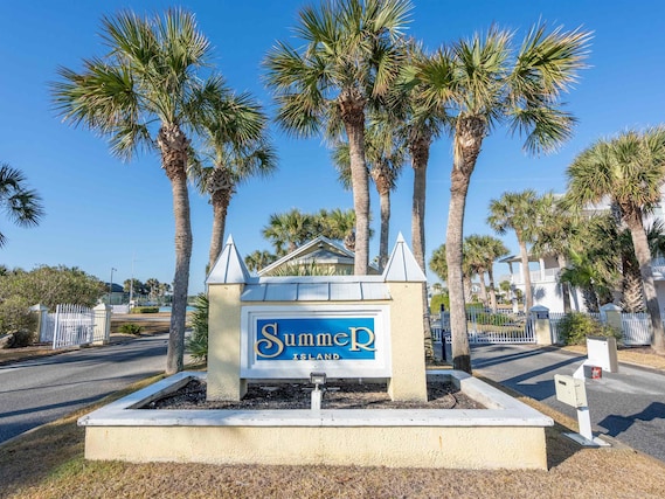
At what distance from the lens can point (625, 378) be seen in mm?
9673

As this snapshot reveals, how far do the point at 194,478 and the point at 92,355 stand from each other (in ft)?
42.4

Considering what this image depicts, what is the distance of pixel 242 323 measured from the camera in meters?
4.76

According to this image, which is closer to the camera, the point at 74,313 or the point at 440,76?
the point at 440,76

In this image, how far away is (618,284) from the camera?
1694 cm

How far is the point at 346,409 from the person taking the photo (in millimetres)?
4049

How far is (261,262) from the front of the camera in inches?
1431

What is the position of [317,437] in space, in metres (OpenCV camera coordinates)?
(-0.16, 1.83, 3.48)

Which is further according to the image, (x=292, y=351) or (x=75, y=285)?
(x=75, y=285)

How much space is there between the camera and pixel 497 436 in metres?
3.54

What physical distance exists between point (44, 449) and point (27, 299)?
19.7 meters

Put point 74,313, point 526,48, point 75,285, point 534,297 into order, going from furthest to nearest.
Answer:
point 534,297 > point 75,285 > point 74,313 > point 526,48

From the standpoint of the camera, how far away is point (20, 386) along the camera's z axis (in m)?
7.98

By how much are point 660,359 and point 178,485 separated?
1515 centimetres

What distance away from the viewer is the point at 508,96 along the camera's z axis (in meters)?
8.43

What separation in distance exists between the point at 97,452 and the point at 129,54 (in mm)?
7929

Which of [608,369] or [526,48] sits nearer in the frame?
[608,369]

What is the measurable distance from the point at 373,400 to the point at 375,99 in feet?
26.6

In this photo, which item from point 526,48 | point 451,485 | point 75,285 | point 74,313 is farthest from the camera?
point 75,285

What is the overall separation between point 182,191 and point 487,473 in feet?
26.7

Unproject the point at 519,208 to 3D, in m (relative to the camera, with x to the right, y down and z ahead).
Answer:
(12.79, -2.81, 25.18)

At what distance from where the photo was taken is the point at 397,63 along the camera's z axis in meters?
9.00

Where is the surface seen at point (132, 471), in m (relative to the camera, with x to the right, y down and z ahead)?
(-1.87, 2.07, 3.25)
